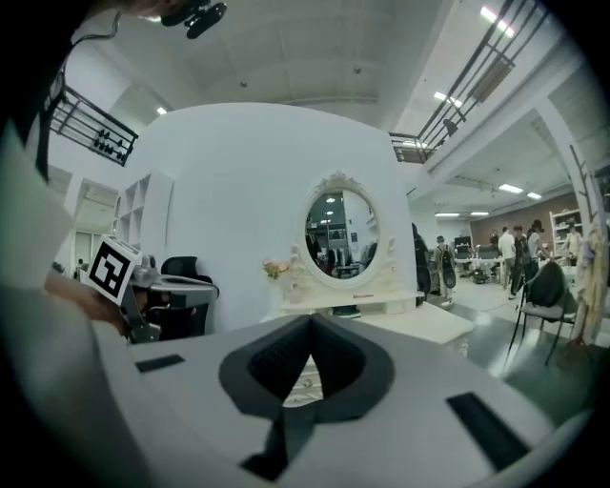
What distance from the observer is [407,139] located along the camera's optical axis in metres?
2.750

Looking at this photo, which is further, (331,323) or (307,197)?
(307,197)

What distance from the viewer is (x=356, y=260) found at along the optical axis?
87.0cm

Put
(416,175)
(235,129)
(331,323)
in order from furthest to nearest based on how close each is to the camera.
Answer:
(416,175) > (235,129) > (331,323)

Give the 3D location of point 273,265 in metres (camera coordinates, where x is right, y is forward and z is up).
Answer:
(-0.190, 0.750, -0.121)

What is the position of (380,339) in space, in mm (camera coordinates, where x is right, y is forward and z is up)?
(38, 63, -51)

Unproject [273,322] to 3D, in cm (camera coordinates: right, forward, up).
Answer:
(-2.5, 9.1, -5.6)

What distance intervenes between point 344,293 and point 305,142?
108.4 cm

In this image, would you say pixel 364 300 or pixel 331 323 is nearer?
pixel 331 323

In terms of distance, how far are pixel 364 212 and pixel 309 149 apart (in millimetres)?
604

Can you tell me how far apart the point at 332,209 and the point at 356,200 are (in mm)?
176

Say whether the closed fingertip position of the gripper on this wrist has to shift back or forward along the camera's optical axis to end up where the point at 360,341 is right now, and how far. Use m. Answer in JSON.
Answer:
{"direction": "back", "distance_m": 0.044}

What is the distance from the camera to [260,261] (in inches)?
35.53

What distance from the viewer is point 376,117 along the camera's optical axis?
117.85 inches

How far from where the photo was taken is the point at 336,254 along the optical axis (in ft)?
2.896

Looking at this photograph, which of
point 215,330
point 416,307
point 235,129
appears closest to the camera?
point 416,307

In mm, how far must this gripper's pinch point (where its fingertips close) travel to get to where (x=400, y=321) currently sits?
718

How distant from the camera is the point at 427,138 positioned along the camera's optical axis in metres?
2.350

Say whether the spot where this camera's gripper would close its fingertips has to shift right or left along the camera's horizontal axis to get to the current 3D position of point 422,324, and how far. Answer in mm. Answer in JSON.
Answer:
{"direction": "right", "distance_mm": 516}

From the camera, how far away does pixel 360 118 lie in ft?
10.070

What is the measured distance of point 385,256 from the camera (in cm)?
80.3

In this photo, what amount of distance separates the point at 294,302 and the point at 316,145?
3.512 feet

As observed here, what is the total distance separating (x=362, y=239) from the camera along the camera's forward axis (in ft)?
2.886

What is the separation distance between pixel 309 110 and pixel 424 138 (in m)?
3.375

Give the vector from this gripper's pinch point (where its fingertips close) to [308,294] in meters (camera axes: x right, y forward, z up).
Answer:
(0.005, 0.724, -0.259)

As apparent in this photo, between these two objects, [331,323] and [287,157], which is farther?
[287,157]

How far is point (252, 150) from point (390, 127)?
163.39 inches
